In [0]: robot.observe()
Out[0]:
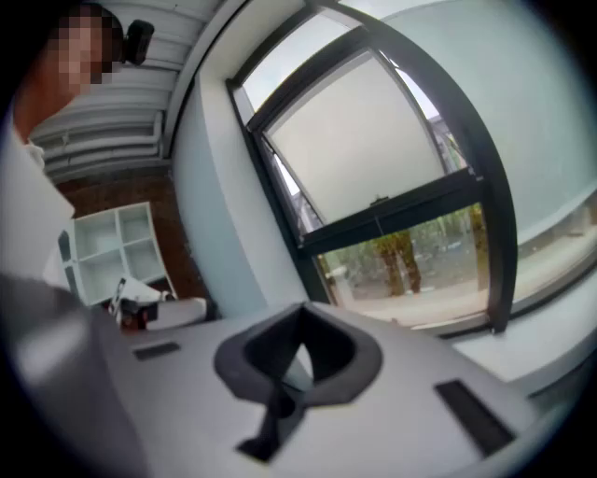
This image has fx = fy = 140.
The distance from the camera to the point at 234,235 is 57 centimetres.
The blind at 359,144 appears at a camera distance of 64 centimetres.
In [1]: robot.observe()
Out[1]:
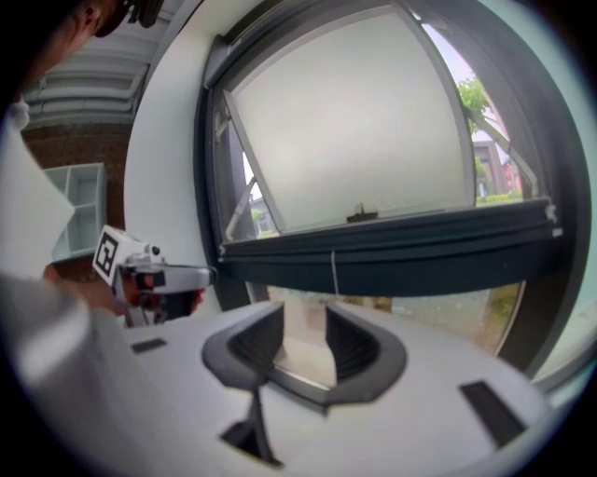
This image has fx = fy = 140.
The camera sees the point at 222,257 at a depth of 44 centimetres.
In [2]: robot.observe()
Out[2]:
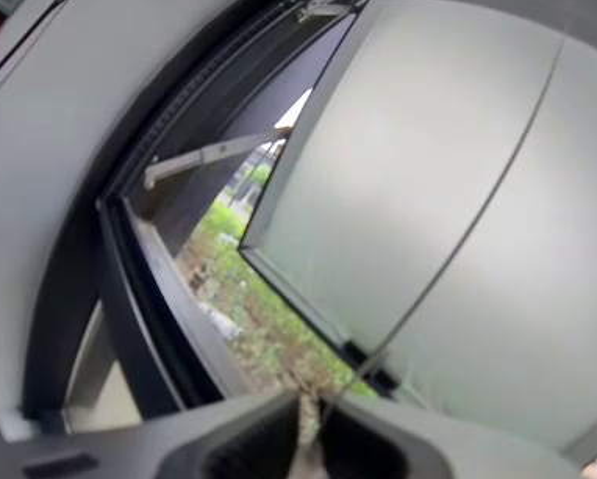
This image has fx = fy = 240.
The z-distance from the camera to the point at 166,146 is 35 centimetres.
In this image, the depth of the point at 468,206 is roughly 32 centimetres.
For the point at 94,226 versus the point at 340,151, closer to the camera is the point at 94,226.
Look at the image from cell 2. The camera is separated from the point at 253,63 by 38 centimetres.
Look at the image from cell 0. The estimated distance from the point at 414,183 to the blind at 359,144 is 37 centimetres.
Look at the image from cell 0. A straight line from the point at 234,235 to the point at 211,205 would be 24 centimetres long.
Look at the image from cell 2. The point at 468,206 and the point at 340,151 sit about 26 centimetres from each other.
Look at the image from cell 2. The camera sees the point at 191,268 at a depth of 210 centimetres.
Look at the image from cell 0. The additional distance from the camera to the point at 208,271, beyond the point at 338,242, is 39 centimetres.
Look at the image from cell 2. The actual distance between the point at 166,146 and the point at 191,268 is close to 197 centimetres.
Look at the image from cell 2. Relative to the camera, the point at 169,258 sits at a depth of 37 centimetres.
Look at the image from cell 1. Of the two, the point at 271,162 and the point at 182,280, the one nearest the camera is the point at 182,280.
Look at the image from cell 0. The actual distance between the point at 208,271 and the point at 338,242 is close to 103 centimetres.
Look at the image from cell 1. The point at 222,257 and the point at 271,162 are 44 centimetres apart.
